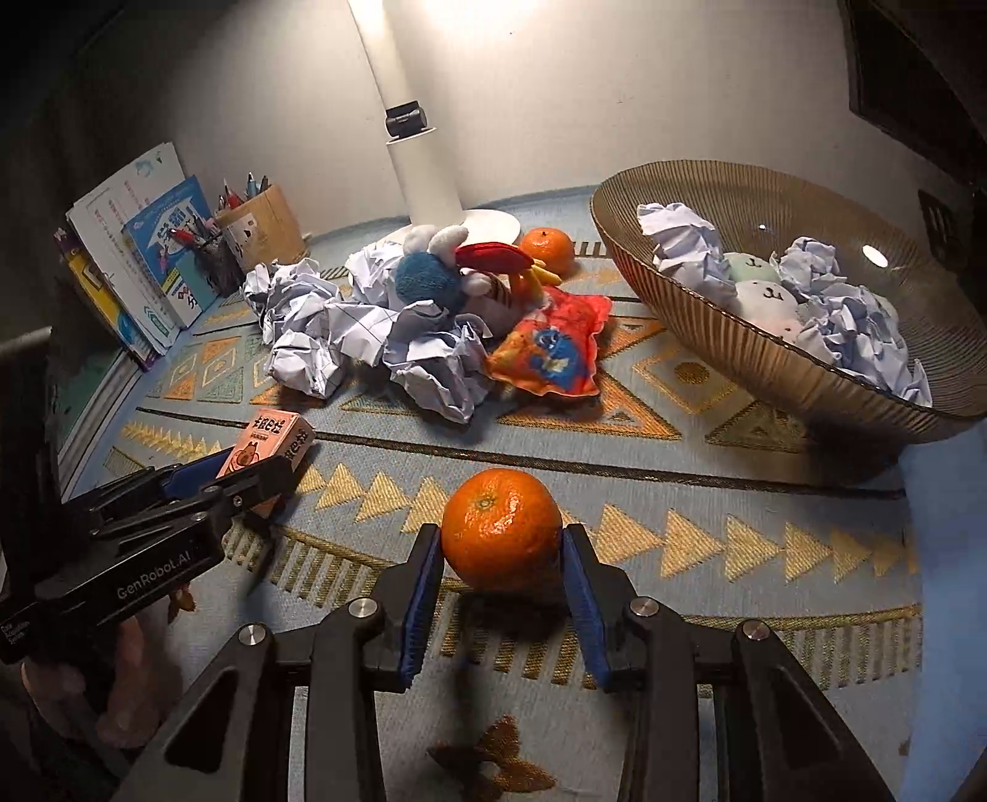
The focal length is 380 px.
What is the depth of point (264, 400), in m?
0.244
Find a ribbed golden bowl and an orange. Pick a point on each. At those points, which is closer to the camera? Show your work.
Ribbed golden bowl: at (759, 210), depth: about 21.4 cm
Orange: at (501, 522), depth: about 10.8 cm
Comparison: 10.8 < 21.4
Closer: orange
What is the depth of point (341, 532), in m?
0.165
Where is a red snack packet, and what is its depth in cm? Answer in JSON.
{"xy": [549, 352], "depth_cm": 17.2}
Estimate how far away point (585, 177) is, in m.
0.300
